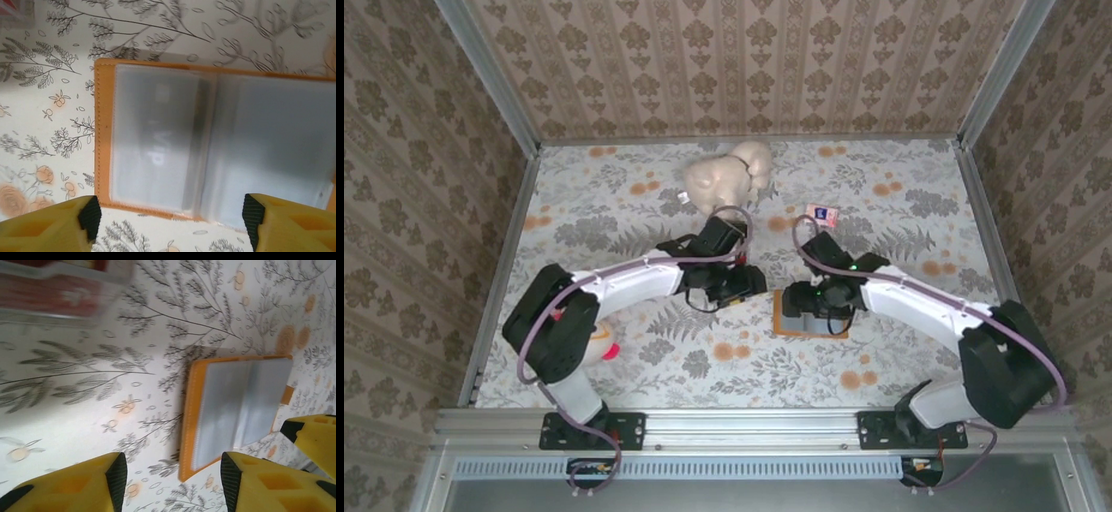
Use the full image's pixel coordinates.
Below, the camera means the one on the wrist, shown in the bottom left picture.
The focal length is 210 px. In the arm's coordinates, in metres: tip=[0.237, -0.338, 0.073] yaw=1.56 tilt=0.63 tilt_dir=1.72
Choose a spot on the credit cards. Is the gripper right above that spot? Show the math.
Credit cards: at (52, 291)
Going straight down, the gripper lands at: (122, 414)
Error right in the picture ≈ -0.031 m
Error up in the picture ≈ 0.073 m
Picture right, in the arm's axes = (cos(yaw), sin(yaw)) = (cos(1.56), sin(1.56)) = (0.011, 1.000)
Picture up, in the arm's axes = (-sin(yaw), cos(yaw)) = (-1.000, 0.011)
Move = error right × picture right + error up × picture up = -0.031 × (0.011, 1.000) + 0.073 × (-1.000, 0.011) = (-0.073, -0.030) m
Goal = tip + move = (0.237, -0.338) + (-0.073, -0.030) = (0.164, -0.368) m
Length of the move = √((-0.073)² + (-0.030)²) = 0.079 m
Lined up (within 0.02 m)? 0.079 ≥ 0.02, so no
